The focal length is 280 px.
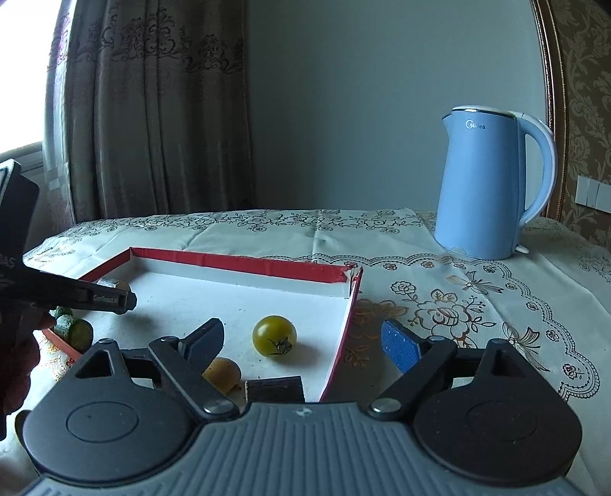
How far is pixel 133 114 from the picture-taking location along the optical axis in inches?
29.40

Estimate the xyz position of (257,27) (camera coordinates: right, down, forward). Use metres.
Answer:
(-0.214, -1.087, 1.039)

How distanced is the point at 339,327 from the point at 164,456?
225mm

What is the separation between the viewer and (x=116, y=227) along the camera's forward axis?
0.566 m

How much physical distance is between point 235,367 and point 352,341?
0.346ft

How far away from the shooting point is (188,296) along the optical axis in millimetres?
307

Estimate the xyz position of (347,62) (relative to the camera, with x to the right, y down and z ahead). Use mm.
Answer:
(183, -781, 961)

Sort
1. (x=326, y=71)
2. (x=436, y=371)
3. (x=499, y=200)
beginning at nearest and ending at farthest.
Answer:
1. (x=436, y=371)
2. (x=499, y=200)
3. (x=326, y=71)

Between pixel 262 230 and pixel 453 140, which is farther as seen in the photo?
pixel 262 230

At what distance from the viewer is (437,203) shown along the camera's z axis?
1025 mm

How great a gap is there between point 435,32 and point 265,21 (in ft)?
2.526

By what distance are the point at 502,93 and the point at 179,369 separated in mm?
1166

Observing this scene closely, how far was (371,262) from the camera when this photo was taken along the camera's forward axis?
38.4 cm

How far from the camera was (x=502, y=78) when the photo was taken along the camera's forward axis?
0.692 metres

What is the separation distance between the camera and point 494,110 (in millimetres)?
309

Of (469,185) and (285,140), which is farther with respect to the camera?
(285,140)

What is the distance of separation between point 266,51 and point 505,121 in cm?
116.7

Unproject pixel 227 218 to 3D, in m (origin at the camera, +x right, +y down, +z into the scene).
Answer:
(-0.158, -0.077, 0.589)

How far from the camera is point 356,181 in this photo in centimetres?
113.0

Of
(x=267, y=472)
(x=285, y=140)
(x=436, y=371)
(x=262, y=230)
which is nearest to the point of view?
(x=267, y=472)

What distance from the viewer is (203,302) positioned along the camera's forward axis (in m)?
0.296

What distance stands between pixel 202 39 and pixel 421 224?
3.893ft

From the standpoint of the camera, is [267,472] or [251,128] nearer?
[267,472]
